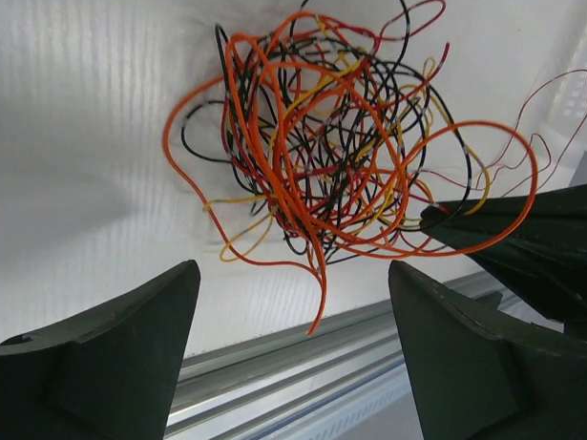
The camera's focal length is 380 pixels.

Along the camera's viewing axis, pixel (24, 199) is 0.138 meters out.
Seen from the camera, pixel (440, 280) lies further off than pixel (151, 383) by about 0.333 meters.
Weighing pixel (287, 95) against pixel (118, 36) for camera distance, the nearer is pixel (118, 36).
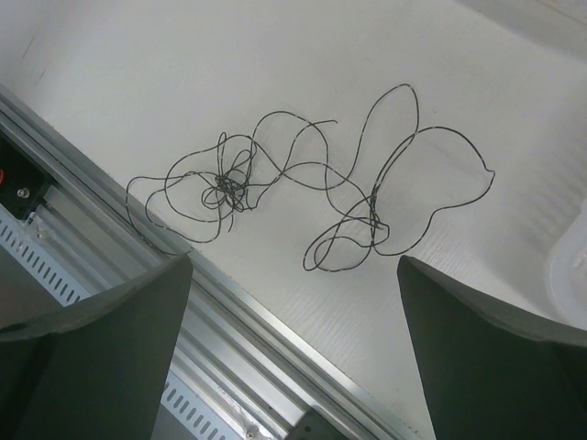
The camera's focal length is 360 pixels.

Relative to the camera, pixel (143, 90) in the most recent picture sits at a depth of 0.416 meters.
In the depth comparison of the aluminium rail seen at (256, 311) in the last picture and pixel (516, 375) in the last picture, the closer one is pixel (516, 375) in the last picture.
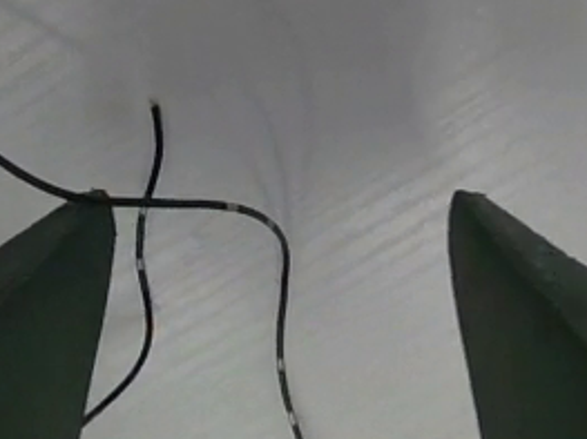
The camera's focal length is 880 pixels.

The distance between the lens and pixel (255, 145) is 0.176 meters.
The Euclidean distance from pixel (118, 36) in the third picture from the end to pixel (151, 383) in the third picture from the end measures 0.120 meters.
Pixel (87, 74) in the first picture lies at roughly 0.136 meters from the camera.
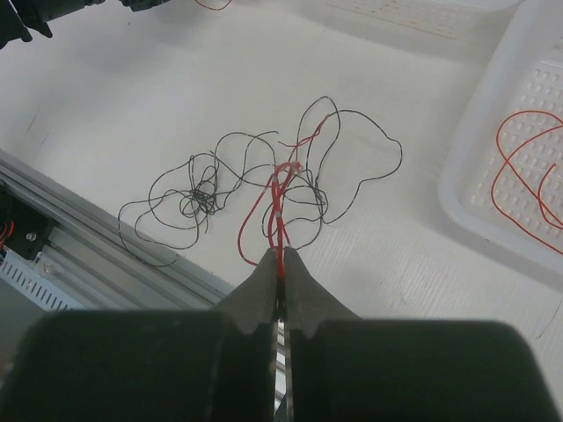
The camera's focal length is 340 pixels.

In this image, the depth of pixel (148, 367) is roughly 0.031 meters.
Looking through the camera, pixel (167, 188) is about 0.472 meters away.
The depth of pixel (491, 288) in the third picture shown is 0.124 meters.
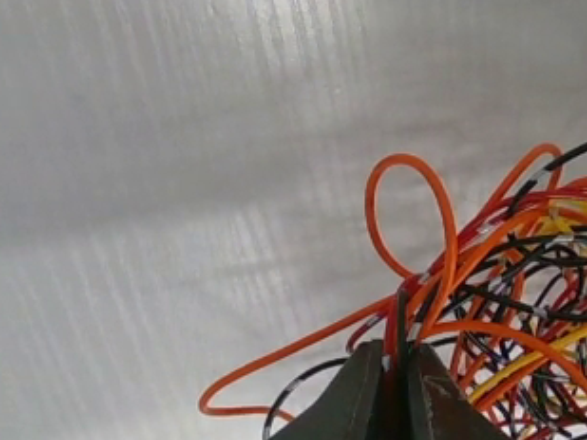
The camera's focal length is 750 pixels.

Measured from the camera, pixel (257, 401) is 0.217 meters away.
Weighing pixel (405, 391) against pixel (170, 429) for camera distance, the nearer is pixel (405, 391).
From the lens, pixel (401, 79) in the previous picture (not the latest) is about 0.418 meters away.
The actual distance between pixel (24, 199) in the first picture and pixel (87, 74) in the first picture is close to 0.051 meters.
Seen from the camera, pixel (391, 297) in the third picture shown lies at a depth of 0.194 meters.
